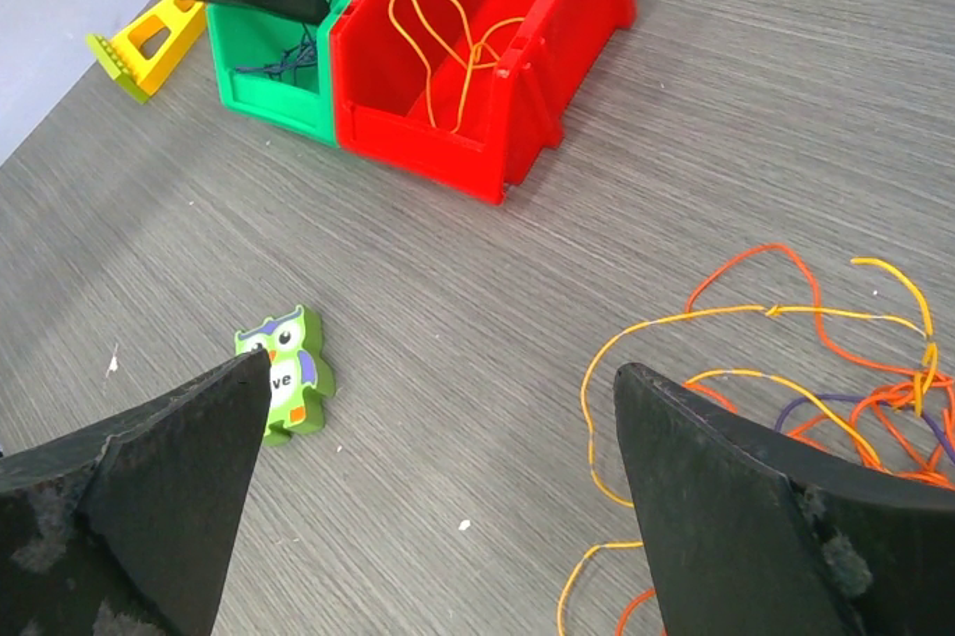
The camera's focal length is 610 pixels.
Report fingertip-to-red bin at x=572, y=2 range. Tell me briefly.
Around 228 millimeters to the red bin at x=572, y=2.

What side-to-side motion aligns the claw with the small green toy at x=289, y=336? Tell me briefly.
Around 88 millimeters to the left.

How far must the jaws travel forward to reach the level of the small green toy at x=289, y=336? Tell me briefly.
Roughly 117 millimeters.

